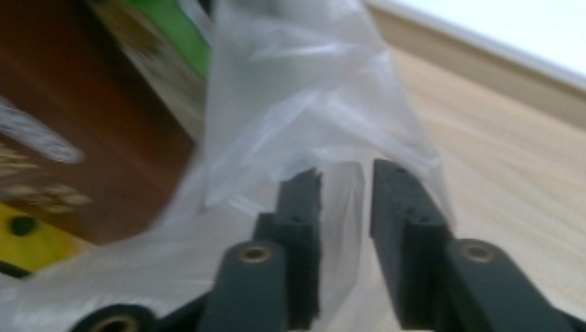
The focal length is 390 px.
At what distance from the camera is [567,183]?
19.2cm

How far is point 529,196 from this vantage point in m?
0.192

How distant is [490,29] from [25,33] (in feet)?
0.810

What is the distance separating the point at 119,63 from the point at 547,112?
0.709ft

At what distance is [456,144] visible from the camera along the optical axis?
0.688 feet

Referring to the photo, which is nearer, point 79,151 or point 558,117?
point 79,151

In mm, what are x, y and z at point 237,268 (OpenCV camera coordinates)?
(-9, 17, 67)

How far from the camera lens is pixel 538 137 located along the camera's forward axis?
0.674ft

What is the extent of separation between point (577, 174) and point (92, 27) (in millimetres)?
227

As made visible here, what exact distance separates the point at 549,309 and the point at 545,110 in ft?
0.644

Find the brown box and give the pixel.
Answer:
(38, 85)

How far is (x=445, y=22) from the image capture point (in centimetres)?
22.1

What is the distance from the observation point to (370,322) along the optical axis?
17.7 cm

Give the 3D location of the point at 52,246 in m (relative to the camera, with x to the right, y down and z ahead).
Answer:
(-0.120, 0.041, 0.200)

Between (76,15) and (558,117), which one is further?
(558,117)

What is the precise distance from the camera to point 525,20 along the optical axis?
0.245 meters

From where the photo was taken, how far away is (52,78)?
116 millimetres

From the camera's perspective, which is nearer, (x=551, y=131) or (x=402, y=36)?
(x=551, y=131)
